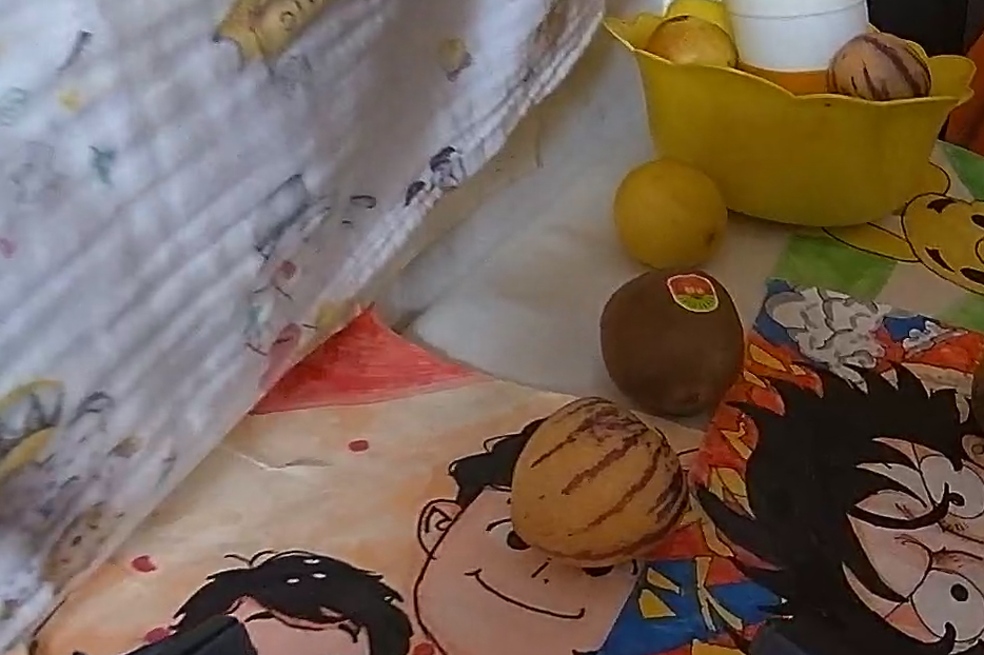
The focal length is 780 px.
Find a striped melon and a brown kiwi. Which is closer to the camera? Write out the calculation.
Striped melon: pixel (596, 481), depth ≈ 22.2 cm
Brown kiwi: pixel (672, 338), depth ≈ 27.9 cm
Depths: 22.2 < 27.9
Answer: striped melon
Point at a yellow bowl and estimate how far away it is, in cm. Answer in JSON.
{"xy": [789, 158], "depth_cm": 35.9}
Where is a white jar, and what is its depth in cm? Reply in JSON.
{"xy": [795, 1], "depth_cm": 32.7}
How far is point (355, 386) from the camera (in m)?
0.31
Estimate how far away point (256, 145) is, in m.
0.19
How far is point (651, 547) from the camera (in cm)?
25.3
